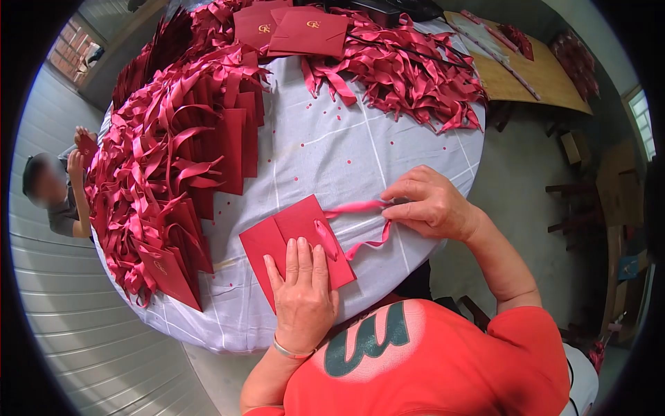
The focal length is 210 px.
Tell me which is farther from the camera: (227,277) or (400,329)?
(227,277)

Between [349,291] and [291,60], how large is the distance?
45.8cm

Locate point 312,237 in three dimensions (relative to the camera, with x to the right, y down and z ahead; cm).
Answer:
(-3.6, 3.9, 30.0)

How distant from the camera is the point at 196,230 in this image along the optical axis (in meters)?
0.259

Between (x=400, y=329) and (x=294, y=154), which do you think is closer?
(x=400, y=329)

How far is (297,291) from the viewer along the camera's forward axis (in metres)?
0.246

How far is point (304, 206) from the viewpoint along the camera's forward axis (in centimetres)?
30.9

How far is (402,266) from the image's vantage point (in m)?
0.294

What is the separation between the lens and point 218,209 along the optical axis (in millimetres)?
320

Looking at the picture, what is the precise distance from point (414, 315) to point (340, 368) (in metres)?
0.110

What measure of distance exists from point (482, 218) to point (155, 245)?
47.5 cm

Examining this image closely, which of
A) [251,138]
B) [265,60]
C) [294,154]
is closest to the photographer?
[251,138]

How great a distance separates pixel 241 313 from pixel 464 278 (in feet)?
4.026

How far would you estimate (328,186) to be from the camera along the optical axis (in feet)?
1.038

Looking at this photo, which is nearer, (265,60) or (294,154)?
(294,154)

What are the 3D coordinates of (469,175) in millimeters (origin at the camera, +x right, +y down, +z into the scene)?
(225, -60, 309)

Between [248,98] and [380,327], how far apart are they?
14.49 inches

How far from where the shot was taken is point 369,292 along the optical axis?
11.32 inches

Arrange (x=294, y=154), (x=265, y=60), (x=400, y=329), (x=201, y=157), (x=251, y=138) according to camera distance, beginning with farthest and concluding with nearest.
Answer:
(x=265, y=60) > (x=294, y=154) > (x=251, y=138) > (x=201, y=157) > (x=400, y=329)

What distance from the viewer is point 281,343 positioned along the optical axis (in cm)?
23.0

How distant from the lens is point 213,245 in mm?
307

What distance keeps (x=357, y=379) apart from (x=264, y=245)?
0.735 feet

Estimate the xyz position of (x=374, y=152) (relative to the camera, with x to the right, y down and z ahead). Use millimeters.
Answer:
(58, -91, 321)
